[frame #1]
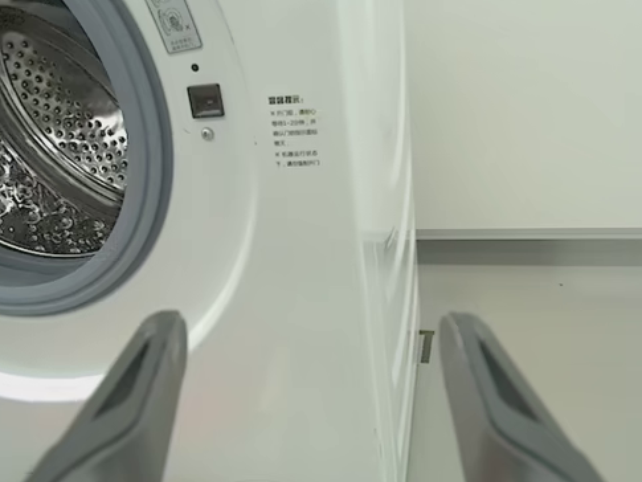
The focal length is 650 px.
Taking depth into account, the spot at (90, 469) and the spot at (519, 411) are 5.9 centimetres apart.
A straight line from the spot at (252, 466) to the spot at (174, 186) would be 24.9 centimetres long.
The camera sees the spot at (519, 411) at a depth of 9.1 centimetres.
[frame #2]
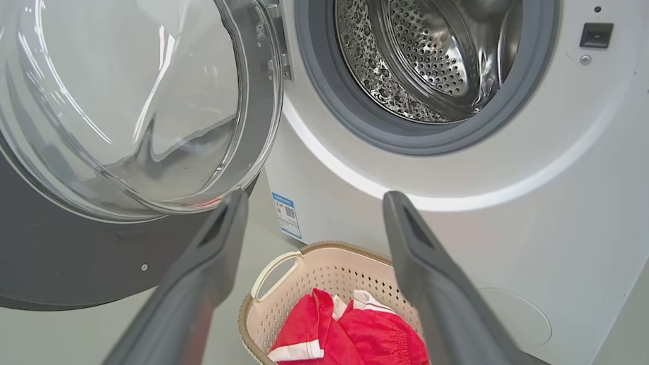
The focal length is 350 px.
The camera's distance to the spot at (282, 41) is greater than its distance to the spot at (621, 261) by 15.8 centimetres.
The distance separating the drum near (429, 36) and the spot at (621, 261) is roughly 53.7 centimetres.
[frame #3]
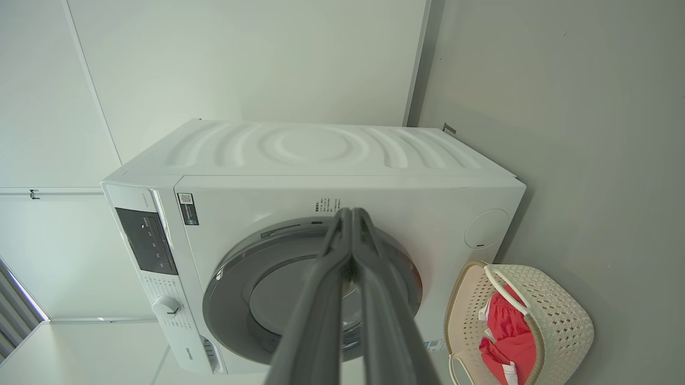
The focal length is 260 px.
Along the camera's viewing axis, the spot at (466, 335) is 57.0 centimetres out.
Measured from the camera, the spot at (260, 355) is 59.0 centimetres away.
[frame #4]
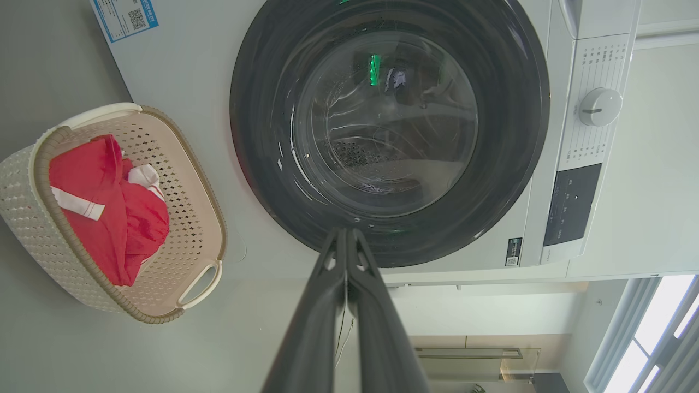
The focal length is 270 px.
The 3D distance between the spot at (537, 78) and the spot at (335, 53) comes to 26.9 centimetres.
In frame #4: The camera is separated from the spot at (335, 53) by 38.1 centimetres.
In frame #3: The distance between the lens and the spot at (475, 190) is 46.8 centimetres.
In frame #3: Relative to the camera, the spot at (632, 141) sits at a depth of 33.9 centimetres.
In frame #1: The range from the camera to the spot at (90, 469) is 7.5 centimetres.
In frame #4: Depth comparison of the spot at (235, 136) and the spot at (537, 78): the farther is the spot at (235, 136).
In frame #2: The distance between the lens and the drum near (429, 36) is 73.4 centimetres.
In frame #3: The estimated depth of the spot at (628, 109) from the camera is 33.9 centimetres.
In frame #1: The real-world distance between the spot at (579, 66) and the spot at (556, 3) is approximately 9.2 centimetres.
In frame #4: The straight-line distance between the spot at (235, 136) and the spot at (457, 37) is 34.6 centimetres.
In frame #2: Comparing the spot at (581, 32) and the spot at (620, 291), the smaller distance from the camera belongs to the spot at (581, 32).
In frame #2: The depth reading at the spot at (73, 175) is 28.2 centimetres.
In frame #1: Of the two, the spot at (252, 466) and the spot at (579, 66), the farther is the spot at (579, 66).
